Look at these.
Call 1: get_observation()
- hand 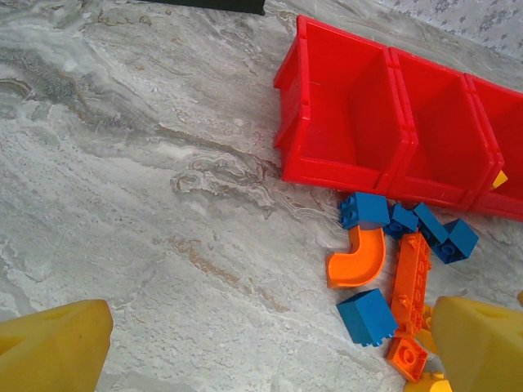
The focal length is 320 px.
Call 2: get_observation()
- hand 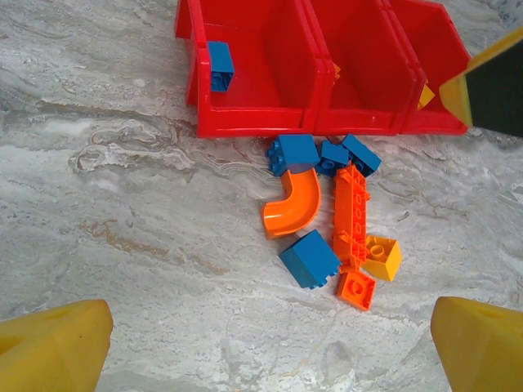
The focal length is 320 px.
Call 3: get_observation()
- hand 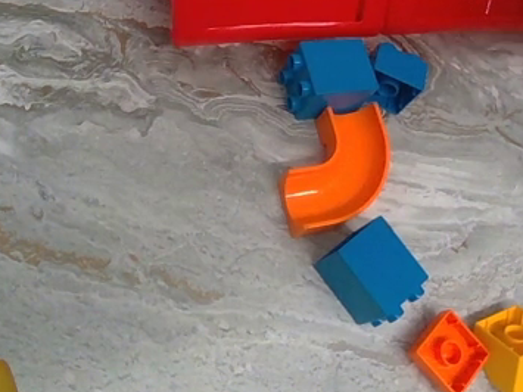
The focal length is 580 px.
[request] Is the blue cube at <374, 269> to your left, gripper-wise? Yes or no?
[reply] No
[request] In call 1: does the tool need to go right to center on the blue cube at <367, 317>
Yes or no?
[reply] Yes
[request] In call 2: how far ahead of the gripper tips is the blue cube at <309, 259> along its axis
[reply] 15.9 cm
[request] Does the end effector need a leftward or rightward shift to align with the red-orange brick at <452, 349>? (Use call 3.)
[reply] Right
